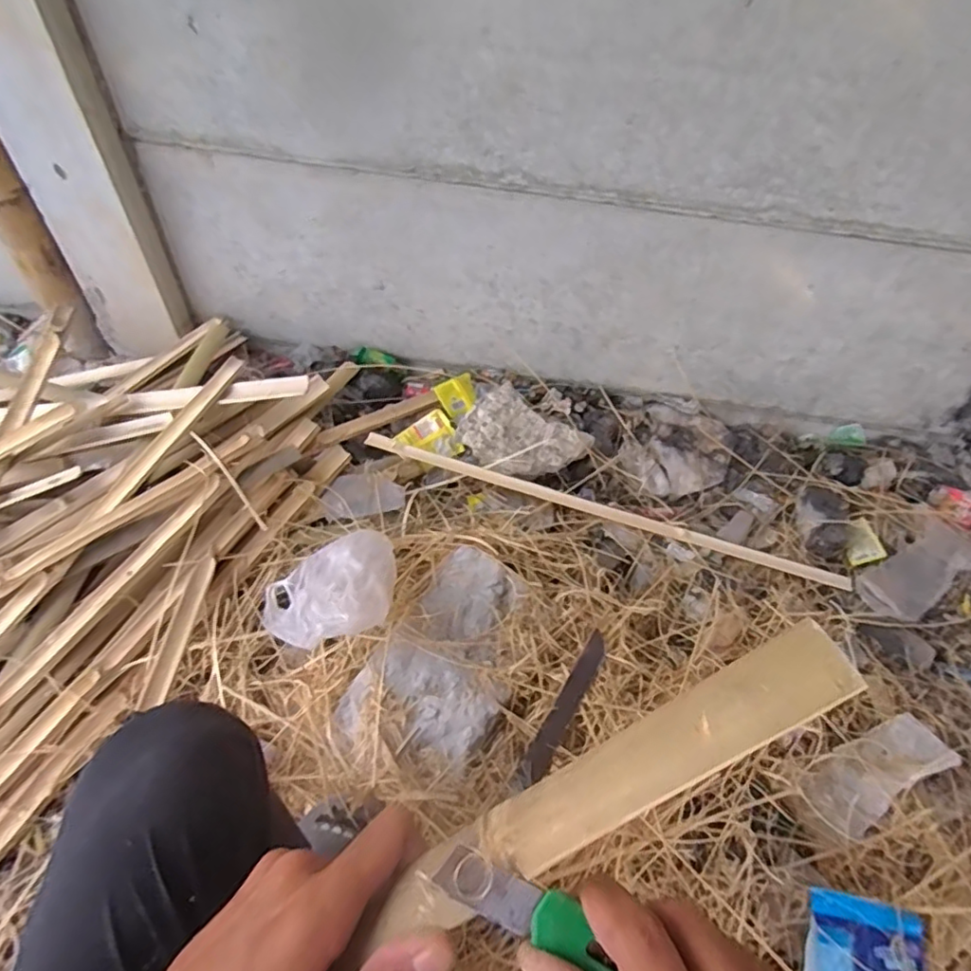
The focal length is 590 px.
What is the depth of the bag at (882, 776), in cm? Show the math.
Endpoints: (807, 824), (932, 732)
Real size: about 21.7 cm
Size in the image = sqrt((932 - 807)^2 + (824 - 732)^2) = 155 px
Distance from the camera = focal length * real size / size in the image = 590 * 21.7 / 155 = 82.6 cm
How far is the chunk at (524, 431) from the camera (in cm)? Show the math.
Endpoints: (480, 392), (582, 458)
Real size: about 23.0 cm
Size in the image = sqrt((582 - 480)^2 + (458 - 392)^2) = 121 px
Distance from the camera = focal length * real size / size in the image = 590 * 23.0 / 121 = 112.1 cm
